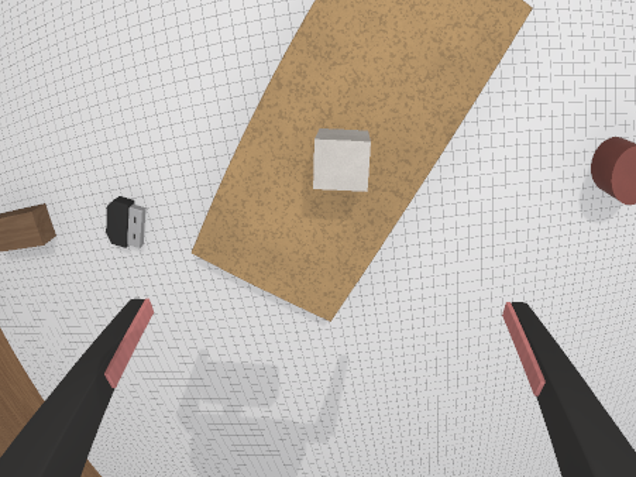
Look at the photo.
[request] which one closer to camera, the block at (341, 160) or pixel (607, 321)?
[reply] the block at (341, 160)
[request] So how far away from us is the plug at (126, 223) in this picture? Report lengths in cm.
[reply] 28.6 cm
[request] Which one is more distant from the lens: pixel (408, 294) or the box at (371, 75)?
[reply] pixel (408, 294)
[request] Please report the distance between the lens and pixel (34, 154). Report lengths in cm.
[reply] 28.1 cm
[request] Has the cap at (624, 170) got more than 33 cm of space between it and the camera? True or false?
[reply] false
[request] Estimate the true distance between the block at (341, 160) and the box at (371, 75). Report lengths in cm.
[reply] 5.7 cm
[request] what depth is pixel (494, 260) at
Report lengths in cm.
[reply] 29.0 cm
